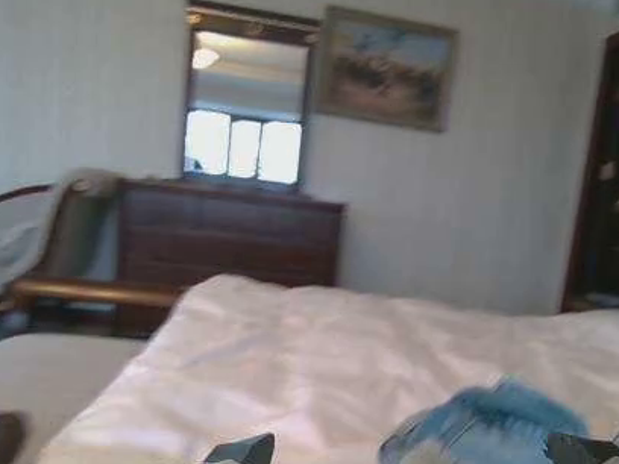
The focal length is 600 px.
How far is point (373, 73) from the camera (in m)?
3.52
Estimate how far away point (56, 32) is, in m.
3.17
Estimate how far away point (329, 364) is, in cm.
97.3
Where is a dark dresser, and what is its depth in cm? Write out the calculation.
Position in the image: (187, 232)
Endpoints: (118, 226), (336, 253)
Apparent size = √((336 − 118)² + (253 − 226)²) = 220 px
Real size ≈ 110.6 cm
Distance = focal length × real size / apparent size = 600 × 110.6 / 220 = 301.6 cm
